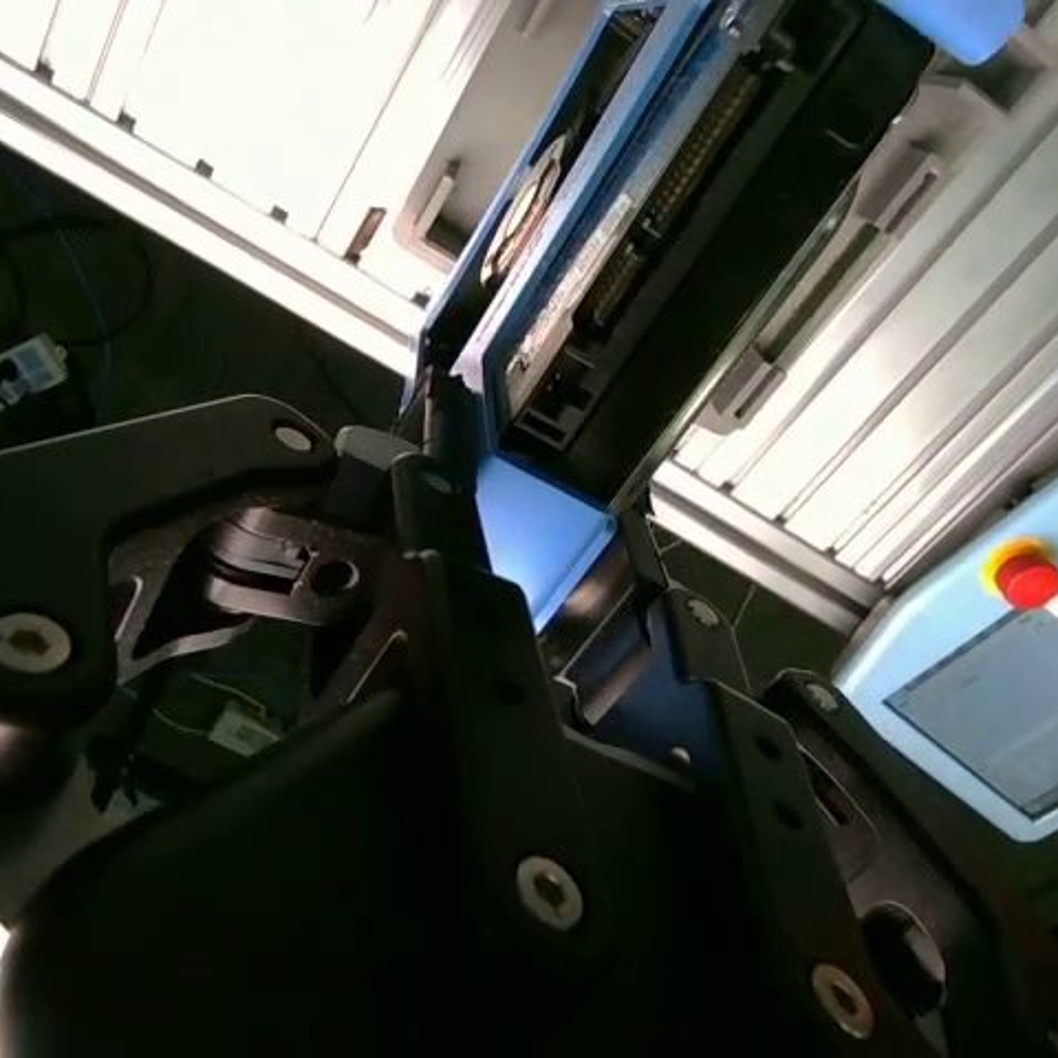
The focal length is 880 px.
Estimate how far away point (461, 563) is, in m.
0.097
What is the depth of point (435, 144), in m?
0.398
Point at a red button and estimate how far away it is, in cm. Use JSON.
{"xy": [1030, 583], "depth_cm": 44.8}
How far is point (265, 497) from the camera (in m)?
0.102
